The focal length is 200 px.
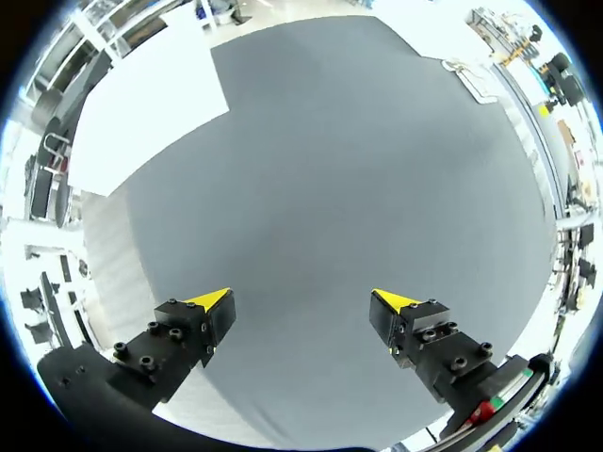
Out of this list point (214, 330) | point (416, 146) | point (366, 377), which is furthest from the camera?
point (416, 146)

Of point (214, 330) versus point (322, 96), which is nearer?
point (214, 330)

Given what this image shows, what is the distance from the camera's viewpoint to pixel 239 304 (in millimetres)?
299

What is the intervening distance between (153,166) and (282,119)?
28.7 centimetres

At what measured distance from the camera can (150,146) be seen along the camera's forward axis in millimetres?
324

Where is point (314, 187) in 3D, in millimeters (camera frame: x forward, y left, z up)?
(316, -21, 59)

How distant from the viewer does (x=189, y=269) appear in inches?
11.99

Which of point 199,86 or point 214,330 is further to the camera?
point 199,86

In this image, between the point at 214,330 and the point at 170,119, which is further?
the point at 170,119

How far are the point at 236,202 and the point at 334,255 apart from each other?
0.180 m

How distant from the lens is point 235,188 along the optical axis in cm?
31.7

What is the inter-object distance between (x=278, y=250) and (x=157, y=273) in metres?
0.247

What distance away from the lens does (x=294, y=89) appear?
337 mm

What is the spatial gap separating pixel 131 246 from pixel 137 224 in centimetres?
5.0

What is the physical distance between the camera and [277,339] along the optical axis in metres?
0.292

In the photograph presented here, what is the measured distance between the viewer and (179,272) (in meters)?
0.304

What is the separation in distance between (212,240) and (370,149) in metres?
0.316

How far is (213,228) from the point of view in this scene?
31.1 centimetres

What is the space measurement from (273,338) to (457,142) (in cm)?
55.7

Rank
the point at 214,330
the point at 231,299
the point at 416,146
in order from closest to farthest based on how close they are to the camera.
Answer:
the point at 214,330 → the point at 231,299 → the point at 416,146

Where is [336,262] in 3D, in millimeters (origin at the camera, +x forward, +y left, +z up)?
(304, -56, -59)

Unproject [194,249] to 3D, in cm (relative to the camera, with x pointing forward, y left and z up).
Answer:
(30.8, 18.4, -4.3)

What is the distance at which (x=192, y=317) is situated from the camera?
0.063 metres
